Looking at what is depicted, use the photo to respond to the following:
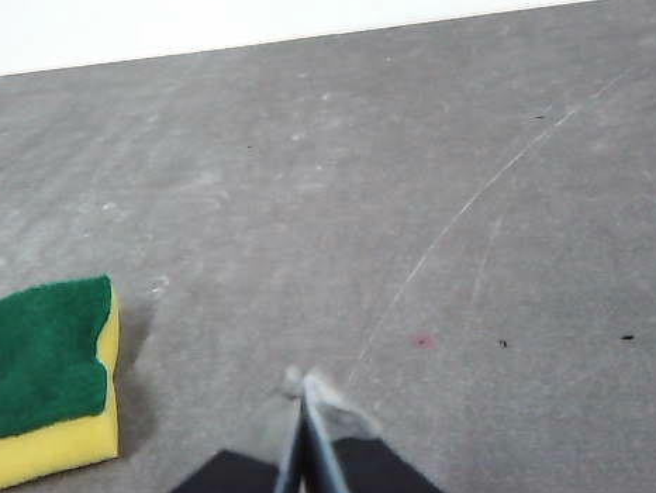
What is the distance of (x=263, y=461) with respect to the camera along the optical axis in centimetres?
9.0

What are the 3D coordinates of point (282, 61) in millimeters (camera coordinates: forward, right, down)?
(707, -51, -204)

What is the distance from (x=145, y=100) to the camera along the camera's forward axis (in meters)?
0.66

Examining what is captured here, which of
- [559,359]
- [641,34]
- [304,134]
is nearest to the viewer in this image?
[559,359]

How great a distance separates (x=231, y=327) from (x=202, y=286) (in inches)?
1.81

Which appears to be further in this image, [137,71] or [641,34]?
[137,71]

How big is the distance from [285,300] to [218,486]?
0.26 meters

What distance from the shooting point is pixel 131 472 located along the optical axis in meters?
0.26

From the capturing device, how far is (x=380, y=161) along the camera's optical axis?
0.47 metres

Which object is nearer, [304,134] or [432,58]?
[304,134]

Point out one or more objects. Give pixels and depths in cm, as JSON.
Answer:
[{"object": "sponge", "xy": [41, 381], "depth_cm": 26.7}]

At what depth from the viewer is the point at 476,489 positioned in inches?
9.30

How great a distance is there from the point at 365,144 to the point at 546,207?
6.27 inches

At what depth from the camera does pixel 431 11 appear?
74.6 cm

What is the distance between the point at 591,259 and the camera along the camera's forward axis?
1.118 feet

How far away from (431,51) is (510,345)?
17.31 inches

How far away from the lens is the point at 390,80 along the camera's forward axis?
60.6 centimetres

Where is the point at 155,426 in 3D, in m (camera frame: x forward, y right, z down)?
(0.283, -0.078, 0.081)
